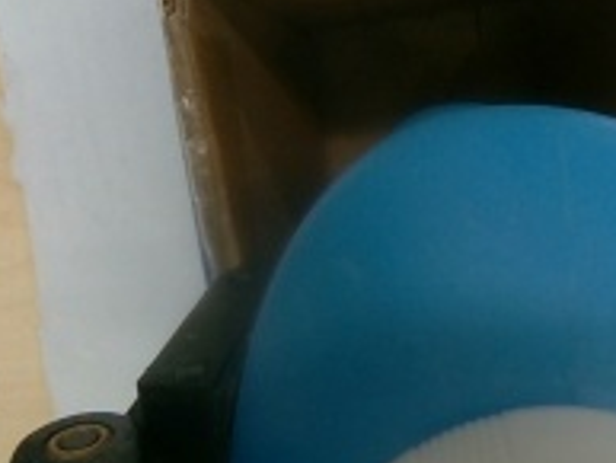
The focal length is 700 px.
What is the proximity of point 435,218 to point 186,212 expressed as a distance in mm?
259

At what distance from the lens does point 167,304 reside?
332 mm

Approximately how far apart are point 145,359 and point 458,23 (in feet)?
0.682

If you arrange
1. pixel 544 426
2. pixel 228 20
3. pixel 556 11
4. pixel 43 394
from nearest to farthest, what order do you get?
1. pixel 544 426
2. pixel 228 20
3. pixel 556 11
4. pixel 43 394

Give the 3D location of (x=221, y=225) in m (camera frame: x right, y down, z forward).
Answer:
(-0.017, -0.001, 0.147)

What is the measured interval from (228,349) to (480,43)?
0.234m

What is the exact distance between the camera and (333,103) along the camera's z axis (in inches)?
11.77

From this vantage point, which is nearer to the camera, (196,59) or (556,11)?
(196,59)

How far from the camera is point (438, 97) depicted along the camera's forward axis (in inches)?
11.45

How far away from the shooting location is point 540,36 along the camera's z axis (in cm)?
26.7

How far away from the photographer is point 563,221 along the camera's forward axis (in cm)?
7.0

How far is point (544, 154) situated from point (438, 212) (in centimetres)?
1.5

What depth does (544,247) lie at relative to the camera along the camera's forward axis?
6.9 centimetres

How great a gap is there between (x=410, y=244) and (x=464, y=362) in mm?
14

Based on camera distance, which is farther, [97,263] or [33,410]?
[33,410]

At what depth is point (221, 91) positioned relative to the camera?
15.4cm

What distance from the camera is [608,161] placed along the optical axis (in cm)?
7.6

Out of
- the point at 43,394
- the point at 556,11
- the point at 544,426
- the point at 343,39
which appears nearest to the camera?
the point at 544,426

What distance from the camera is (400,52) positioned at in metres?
0.291

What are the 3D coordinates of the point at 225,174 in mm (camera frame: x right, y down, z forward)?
(-17, -12, 148)

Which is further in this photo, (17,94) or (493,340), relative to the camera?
(17,94)

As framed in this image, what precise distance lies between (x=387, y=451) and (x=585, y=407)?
0.019m

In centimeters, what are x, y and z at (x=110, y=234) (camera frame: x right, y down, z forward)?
(-8.9, 0.2, 33.2)
